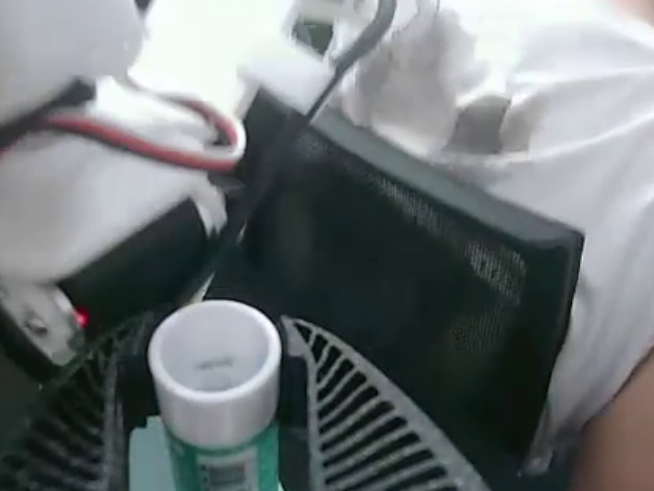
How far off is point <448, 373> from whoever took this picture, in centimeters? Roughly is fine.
Depth: 50 cm.

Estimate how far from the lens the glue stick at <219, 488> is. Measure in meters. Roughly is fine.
About 0.14 m.

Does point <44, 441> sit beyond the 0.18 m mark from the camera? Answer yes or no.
No

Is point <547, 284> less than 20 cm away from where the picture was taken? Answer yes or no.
No

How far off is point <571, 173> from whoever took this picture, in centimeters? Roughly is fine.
It's about 48 cm away.

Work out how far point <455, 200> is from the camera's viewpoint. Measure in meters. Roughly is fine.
0.44 m or so.

